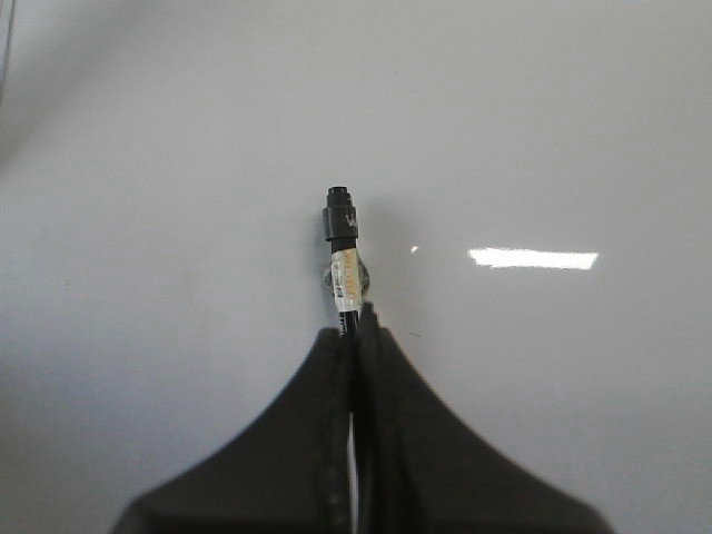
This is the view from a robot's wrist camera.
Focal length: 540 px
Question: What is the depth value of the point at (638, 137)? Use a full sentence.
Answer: From where the picture was taken, the point at (638, 137) is about 37.3 centimeters away.

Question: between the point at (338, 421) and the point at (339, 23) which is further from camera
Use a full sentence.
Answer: Comparing how far the point at (338, 421) and the point at (339, 23) are from the camera, the farther is the point at (339, 23).

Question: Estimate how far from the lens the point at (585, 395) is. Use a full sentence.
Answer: The point at (585, 395) is at a depth of 35.3 centimeters.

